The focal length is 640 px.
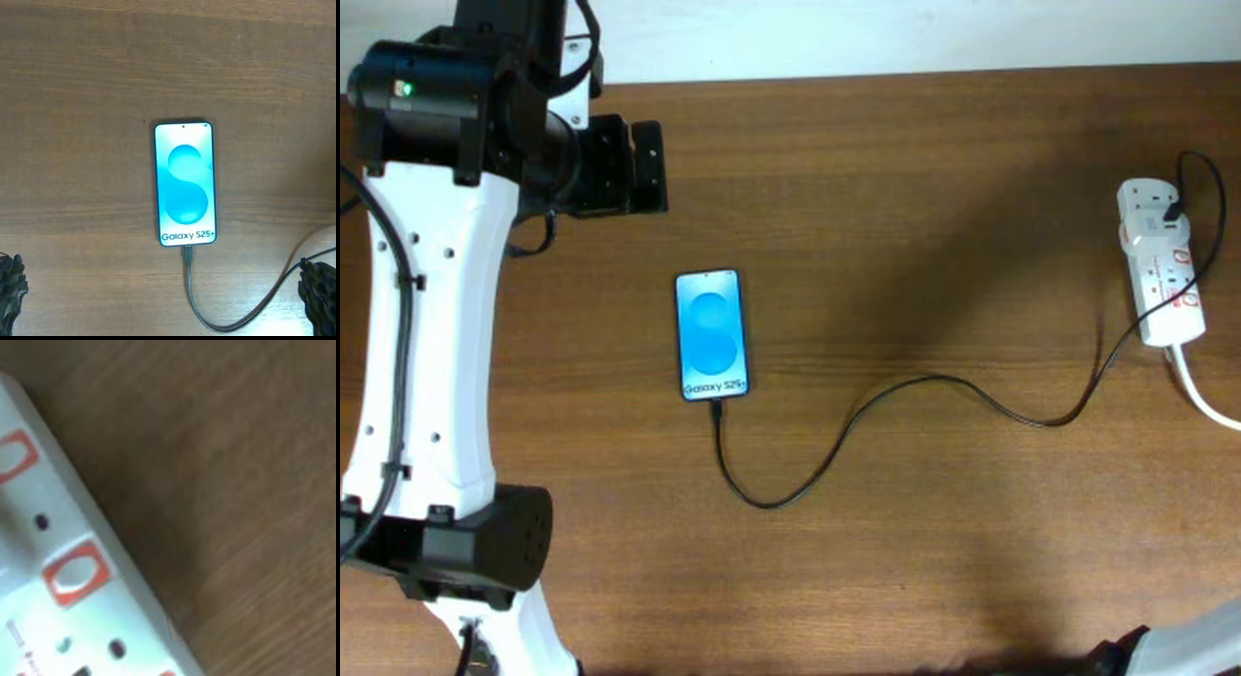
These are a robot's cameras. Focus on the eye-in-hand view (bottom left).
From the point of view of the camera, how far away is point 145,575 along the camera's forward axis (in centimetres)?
24.6

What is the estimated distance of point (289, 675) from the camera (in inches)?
8.69

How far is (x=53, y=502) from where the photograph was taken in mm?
237

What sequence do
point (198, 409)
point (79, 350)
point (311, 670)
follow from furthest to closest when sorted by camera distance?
point (79, 350) > point (198, 409) > point (311, 670)

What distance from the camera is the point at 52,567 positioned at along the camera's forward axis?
0.760ft

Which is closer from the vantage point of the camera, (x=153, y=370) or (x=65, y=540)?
(x=65, y=540)

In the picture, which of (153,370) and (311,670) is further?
(153,370)

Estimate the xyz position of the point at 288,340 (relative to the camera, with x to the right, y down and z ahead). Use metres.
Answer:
(0.044, -0.061, 0.231)

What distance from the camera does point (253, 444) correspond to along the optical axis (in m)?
0.23

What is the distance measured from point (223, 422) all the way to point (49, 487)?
7.0cm

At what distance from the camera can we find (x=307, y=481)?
225 millimetres

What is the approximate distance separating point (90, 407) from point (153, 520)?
0.06 metres

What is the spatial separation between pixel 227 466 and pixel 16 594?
0.09 meters

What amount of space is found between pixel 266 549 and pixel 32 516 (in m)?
0.09

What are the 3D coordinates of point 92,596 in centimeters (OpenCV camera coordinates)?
(-2.7, 3.1, 22.6)

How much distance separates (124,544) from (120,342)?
3.26 inches

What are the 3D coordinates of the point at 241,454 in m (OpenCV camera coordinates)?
(0.027, -0.020, 0.235)

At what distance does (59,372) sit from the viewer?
0.27m

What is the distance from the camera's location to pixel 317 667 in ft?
0.71

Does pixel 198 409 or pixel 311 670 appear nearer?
pixel 311 670

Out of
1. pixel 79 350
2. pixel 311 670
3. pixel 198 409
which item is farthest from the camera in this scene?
pixel 79 350

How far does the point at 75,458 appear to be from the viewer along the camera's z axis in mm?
263

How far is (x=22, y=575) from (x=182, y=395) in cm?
9.2
